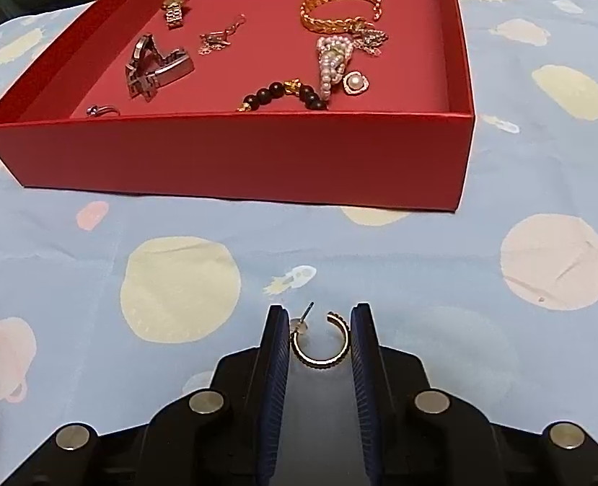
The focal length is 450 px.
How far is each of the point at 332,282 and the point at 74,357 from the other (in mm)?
110

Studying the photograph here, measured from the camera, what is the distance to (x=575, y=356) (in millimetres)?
130

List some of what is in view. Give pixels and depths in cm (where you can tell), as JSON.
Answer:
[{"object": "gold hoop earring", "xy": [319, 340]}, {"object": "silver watch", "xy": [159, 70], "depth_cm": 25.2}, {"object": "gold watch", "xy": [174, 9], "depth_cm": 30.2}]

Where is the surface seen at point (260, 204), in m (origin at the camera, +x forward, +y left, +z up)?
(0.191, 0.016, 0.017)

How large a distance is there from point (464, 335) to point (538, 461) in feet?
0.257

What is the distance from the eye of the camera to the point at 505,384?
13.1 cm

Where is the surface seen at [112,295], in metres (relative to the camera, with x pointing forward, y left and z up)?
(0.177, 0.079, -0.024)

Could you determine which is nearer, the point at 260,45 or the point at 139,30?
the point at 260,45

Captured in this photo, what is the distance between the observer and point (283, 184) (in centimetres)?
17.7

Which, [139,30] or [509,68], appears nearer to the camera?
[509,68]

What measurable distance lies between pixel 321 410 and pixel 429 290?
57mm

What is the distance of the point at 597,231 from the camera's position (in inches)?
6.07

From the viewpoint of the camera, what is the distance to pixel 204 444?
7.5 cm

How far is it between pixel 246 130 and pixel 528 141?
132mm

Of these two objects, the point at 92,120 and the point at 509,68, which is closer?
the point at 92,120

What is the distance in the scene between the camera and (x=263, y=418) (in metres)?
0.083

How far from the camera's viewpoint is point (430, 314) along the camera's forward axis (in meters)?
0.150

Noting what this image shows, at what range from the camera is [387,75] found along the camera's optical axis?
0.229 meters
